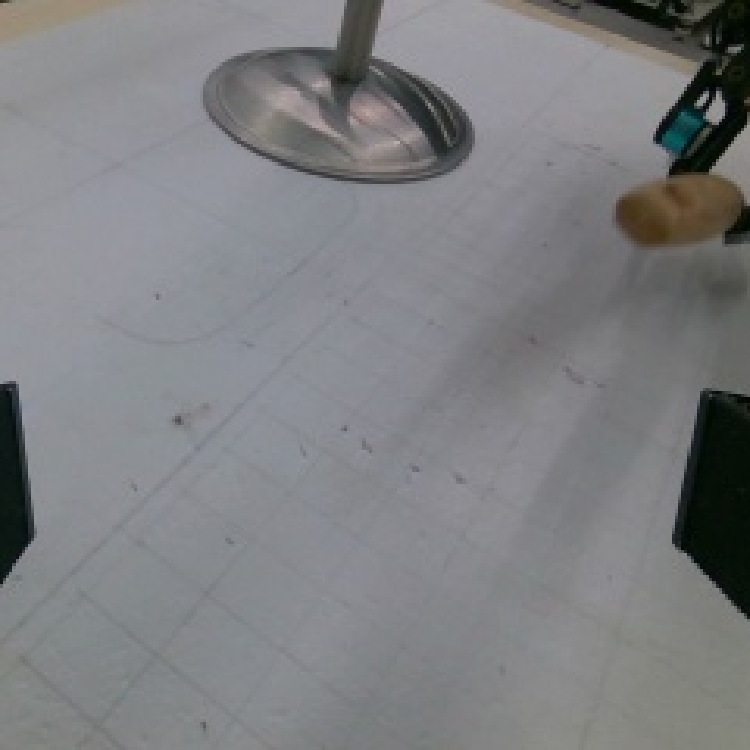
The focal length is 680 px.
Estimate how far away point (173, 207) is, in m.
0.293
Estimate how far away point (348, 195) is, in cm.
32.3
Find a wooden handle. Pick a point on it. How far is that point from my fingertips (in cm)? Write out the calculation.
Where the fingertips would meet: at (342, 420), depth ≈ 11.4 cm
Wooden handle: at (682, 210), depth ≈ 24.8 cm
Forward = object depth − fingertip depth = 24.8 − 11.4 = 13.4 cm
Right of the fingertips ≈ 13.7 cm
Down from the fingertips ≈ -6.8 cm
Total distance = √(forward² + right² + down²) = √(13.4² + 13.7² + (-6.8)²) = 20.3 cm
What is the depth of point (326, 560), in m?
0.186
